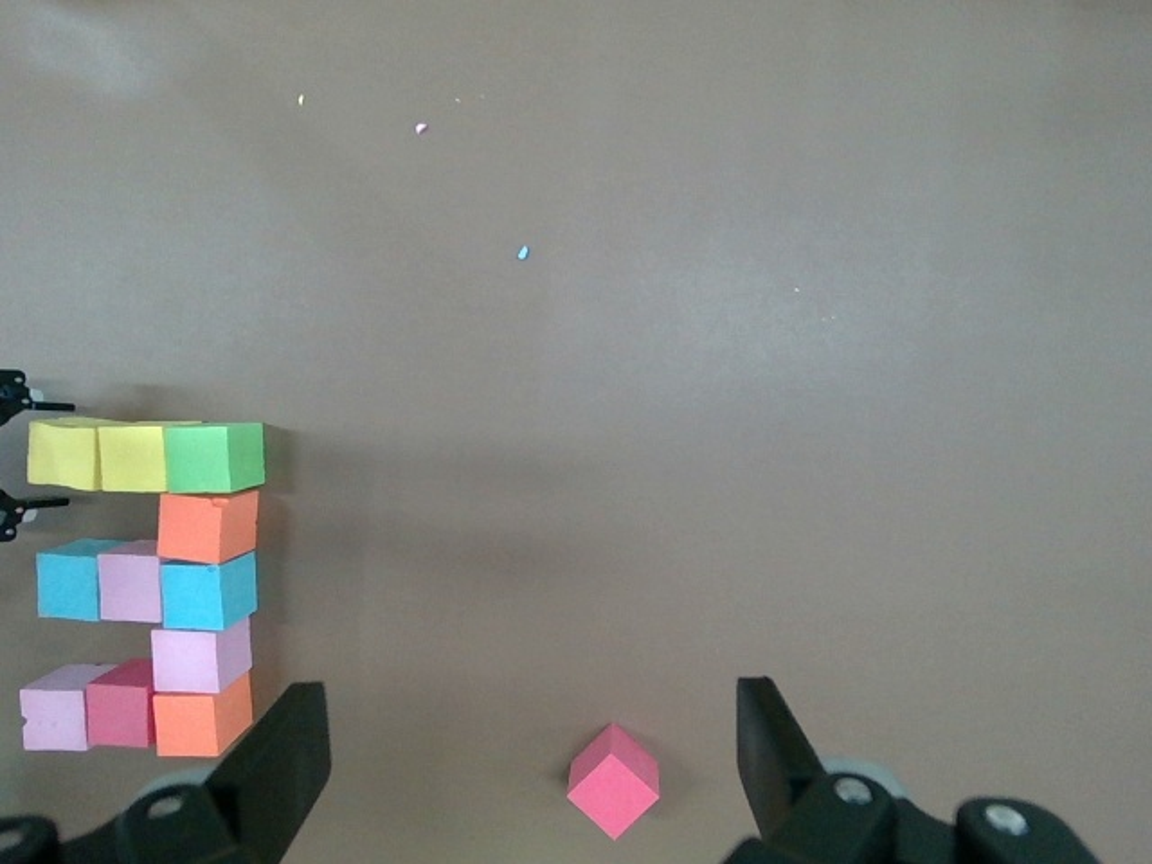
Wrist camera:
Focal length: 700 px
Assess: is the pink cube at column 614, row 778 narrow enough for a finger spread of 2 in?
no
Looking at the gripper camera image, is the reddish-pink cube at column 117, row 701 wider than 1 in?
yes
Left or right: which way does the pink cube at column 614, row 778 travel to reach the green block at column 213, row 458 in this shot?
left
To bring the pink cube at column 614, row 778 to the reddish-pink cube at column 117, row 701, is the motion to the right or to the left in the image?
left
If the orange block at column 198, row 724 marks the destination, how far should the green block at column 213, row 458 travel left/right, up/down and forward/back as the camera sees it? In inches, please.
1.1 to the left, 9.8 down, 1.0 forward
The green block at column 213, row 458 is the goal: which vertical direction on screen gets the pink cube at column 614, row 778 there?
up
